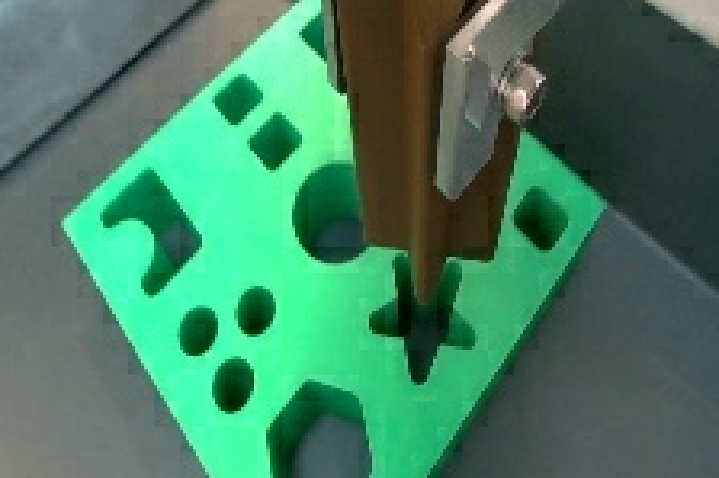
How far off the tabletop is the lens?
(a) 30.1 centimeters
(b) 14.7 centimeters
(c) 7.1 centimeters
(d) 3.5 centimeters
a
